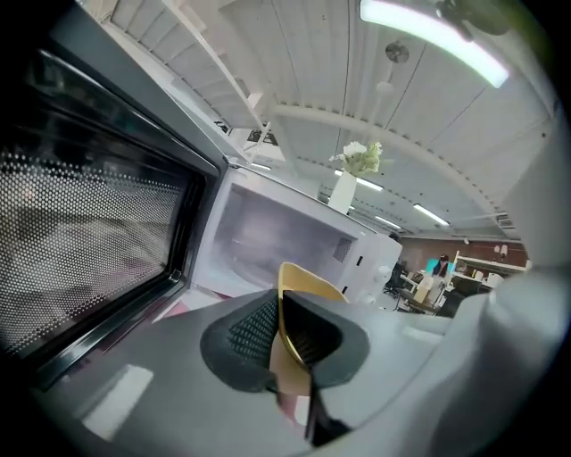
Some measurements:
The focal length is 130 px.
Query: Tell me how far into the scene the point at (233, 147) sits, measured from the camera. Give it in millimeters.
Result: 1191 millimeters
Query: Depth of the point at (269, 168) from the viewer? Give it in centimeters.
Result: 457.5 centimeters
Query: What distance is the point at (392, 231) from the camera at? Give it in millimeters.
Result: 3860 millimeters
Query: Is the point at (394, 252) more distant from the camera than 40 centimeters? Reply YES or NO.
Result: NO
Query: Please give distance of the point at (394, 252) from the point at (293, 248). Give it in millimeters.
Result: 326 millimeters
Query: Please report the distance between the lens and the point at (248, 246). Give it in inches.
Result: 18.9 inches
